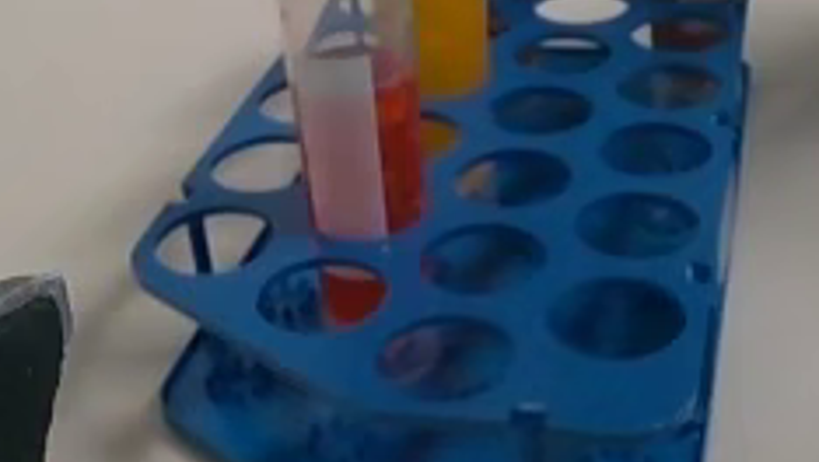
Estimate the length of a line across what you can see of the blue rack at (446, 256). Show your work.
Physical span ≈ 13.0 cm
Opposite edges: (156, 220), (722, 291)
Apparent span = sqrt((722 - 156)^2 + (291 - 220)^2) = 570 px
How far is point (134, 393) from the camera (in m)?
0.33
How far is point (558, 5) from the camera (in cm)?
43.6
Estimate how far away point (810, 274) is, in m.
0.35
